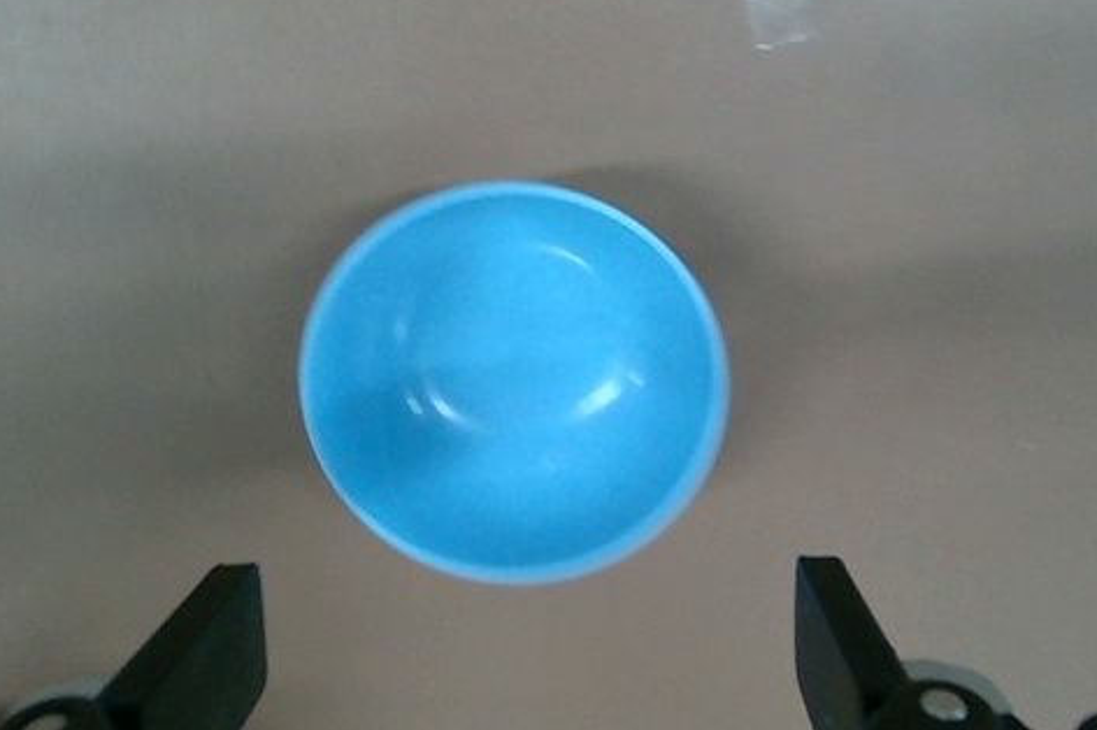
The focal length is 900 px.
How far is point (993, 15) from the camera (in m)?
0.320
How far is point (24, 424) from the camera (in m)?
0.344
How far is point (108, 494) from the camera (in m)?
0.351
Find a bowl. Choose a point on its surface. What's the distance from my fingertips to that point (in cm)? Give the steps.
Where the fingertips would meet: pixel (534, 578), depth ~ 16.4 cm
Bowl: pixel (514, 361), depth ~ 33.3 cm
Forward = object depth - fingertip depth = 33.3 - 16.4 = 16.9 cm
Right of the fingertips ~ -1.8 cm
Down from the fingertips ~ -1.7 cm
Straight-line distance = sqrt(forward**2 + right**2 + down**2) = sqrt(16.9**2 + (-1.8)**2 + (-1.7)**2) = 17.1 cm
